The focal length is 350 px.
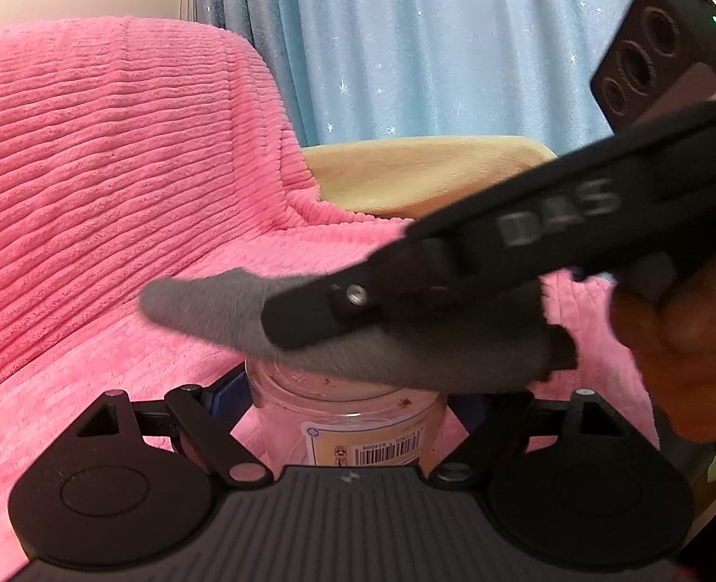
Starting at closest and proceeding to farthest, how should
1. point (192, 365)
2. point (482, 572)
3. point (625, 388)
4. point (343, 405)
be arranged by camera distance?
1. point (482, 572)
2. point (343, 405)
3. point (625, 388)
4. point (192, 365)

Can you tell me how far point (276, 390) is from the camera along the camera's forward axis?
11.2 centimetres

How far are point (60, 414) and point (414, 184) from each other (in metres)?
0.554

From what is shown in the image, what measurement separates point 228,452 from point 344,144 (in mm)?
597

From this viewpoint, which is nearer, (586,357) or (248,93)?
(586,357)

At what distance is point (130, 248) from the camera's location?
0.410 metres

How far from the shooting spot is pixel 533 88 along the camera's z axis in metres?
0.478

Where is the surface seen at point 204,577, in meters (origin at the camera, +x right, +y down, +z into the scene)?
(-0.021, 0.040, 0.035)

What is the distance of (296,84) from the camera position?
62.7 centimetres

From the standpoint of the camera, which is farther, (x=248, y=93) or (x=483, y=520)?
(x=248, y=93)

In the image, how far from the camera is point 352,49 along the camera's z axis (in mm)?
565

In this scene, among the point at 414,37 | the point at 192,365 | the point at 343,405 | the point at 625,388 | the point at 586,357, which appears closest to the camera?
the point at 343,405

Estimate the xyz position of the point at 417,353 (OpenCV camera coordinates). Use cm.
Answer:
(1.7, 1.7, 9.9)

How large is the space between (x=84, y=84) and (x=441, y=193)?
0.542m

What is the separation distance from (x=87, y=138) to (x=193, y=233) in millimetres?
222

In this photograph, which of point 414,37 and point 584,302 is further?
point 414,37

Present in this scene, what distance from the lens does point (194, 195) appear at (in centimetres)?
49.7

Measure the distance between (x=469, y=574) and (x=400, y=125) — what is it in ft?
2.177

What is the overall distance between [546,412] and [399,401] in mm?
44

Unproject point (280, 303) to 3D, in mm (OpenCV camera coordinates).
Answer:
(-22, 4, 101)

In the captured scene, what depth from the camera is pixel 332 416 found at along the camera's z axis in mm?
106

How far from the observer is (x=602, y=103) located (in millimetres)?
126

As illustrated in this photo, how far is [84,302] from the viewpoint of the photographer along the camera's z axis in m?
0.352
